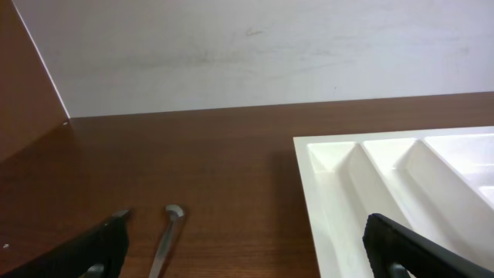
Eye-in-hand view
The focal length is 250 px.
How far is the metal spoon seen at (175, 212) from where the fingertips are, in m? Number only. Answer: 0.264
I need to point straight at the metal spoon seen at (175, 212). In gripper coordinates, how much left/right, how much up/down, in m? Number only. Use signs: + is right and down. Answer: [-0.096, 0.162]
